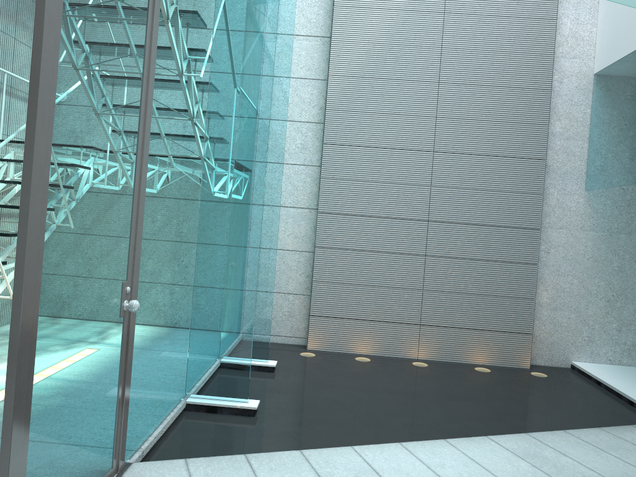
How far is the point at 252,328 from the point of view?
10.7ft

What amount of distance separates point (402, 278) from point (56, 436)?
140 inches

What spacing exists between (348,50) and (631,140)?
2.44 metres

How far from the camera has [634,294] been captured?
504 cm

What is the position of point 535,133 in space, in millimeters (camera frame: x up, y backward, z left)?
(760, -4886, -1932)

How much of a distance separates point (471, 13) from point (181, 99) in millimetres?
3232

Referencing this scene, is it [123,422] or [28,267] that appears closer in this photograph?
[28,267]

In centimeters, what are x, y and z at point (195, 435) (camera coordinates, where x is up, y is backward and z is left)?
(-113, -287, 64)

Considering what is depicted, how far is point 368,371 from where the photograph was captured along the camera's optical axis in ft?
14.4

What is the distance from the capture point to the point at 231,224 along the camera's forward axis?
3.26 m

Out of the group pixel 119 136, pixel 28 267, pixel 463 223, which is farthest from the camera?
pixel 463 223

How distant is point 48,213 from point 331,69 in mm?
3746

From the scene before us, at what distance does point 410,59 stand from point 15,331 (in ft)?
13.8

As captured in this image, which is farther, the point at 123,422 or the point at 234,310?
the point at 234,310

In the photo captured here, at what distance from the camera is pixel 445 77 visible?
16.1 ft

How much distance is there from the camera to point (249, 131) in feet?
10.7

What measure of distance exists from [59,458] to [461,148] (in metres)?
4.03

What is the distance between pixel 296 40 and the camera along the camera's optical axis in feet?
16.9

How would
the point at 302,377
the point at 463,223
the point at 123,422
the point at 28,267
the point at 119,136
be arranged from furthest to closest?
1. the point at 463,223
2. the point at 302,377
3. the point at 123,422
4. the point at 119,136
5. the point at 28,267

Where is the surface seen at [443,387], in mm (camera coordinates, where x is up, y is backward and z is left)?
(-1252, -4092, -930)

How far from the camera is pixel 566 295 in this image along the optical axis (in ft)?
16.6

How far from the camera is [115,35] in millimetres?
1939

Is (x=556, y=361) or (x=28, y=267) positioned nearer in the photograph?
(x=28, y=267)
